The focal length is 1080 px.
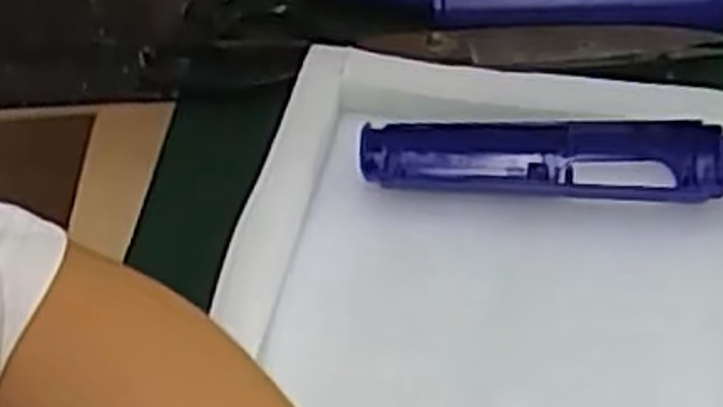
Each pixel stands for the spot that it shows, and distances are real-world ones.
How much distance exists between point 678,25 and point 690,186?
139mm

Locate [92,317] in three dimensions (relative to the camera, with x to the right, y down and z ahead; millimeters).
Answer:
(-80, 35, 337)

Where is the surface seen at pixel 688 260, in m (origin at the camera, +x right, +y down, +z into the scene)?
(0.134, 0.023, 0.433)

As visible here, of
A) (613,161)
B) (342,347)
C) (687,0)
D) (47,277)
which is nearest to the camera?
(47,277)

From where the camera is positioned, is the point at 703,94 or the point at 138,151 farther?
the point at 138,151

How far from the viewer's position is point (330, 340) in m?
0.418

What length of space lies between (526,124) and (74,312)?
0.720 ft

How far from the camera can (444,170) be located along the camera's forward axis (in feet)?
1.548

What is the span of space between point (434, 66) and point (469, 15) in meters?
0.084

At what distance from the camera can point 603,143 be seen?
0.463 meters

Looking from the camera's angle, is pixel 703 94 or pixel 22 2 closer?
pixel 703 94

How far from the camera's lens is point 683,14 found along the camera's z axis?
1.823ft

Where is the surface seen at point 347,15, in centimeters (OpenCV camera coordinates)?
(-0.7, -10.1, 59.4)

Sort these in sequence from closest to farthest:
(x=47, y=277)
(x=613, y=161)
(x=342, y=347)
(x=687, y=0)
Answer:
(x=47, y=277) → (x=342, y=347) → (x=613, y=161) → (x=687, y=0)

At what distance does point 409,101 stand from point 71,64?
56.3cm

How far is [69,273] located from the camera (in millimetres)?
353

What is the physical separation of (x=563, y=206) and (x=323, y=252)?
10.3cm

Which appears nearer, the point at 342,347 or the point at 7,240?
the point at 7,240

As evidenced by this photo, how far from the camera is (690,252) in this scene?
43.5 cm

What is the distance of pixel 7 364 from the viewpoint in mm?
331

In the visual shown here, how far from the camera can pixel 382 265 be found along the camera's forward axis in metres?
0.446

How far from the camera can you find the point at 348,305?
431 millimetres

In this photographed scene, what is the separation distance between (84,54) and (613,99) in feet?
1.996
